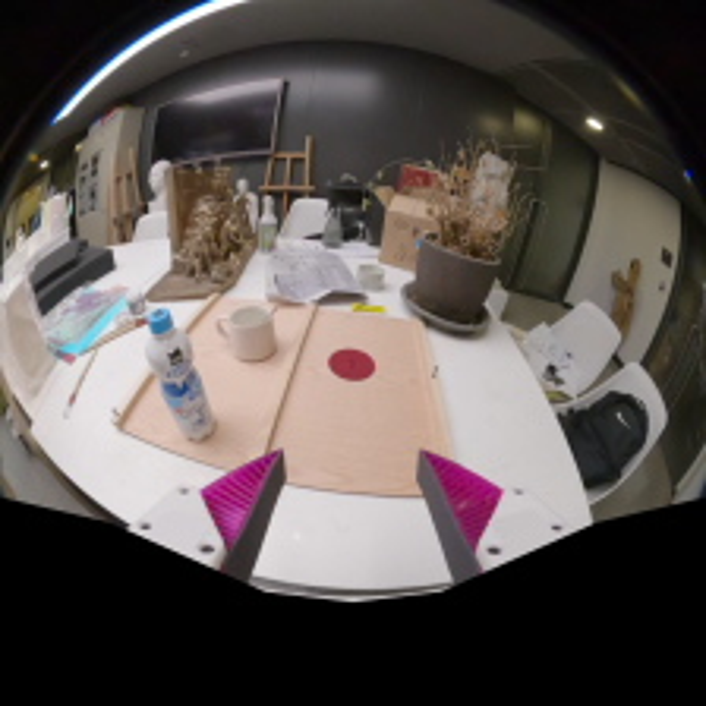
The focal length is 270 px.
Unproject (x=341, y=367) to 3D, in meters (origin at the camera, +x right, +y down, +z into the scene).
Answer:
(-0.025, 0.030, 0.532)

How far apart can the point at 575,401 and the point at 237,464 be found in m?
1.22

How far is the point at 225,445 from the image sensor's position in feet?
1.19

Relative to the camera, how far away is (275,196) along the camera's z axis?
7.363ft

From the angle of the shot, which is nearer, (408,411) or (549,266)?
(408,411)

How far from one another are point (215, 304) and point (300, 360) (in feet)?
1.07

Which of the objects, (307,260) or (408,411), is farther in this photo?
(307,260)

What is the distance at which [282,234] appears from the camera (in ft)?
6.08

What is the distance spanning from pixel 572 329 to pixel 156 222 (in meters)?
2.84

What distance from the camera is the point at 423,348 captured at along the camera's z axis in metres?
0.59

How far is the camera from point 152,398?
39.5 centimetres

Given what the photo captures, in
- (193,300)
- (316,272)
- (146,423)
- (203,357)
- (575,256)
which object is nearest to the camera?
(146,423)

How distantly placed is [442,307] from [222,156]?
2549mm

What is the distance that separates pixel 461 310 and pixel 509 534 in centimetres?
66.3

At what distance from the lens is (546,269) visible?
2821 mm

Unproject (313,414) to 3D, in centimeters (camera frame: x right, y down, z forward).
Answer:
(-6.6, 10.2, 43.5)

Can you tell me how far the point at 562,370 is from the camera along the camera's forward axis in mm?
1051

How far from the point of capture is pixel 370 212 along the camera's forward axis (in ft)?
7.12

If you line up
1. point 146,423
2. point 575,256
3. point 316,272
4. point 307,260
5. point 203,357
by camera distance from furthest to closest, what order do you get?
point 575,256, point 307,260, point 316,272, point 203,357, point 146,423

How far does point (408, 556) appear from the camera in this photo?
0.27 m

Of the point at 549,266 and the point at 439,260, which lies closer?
the point at 439,260

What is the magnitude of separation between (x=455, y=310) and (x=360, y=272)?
0.30 m

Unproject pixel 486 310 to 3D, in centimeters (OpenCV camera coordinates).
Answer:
(39.0, -12.1, 74.2)
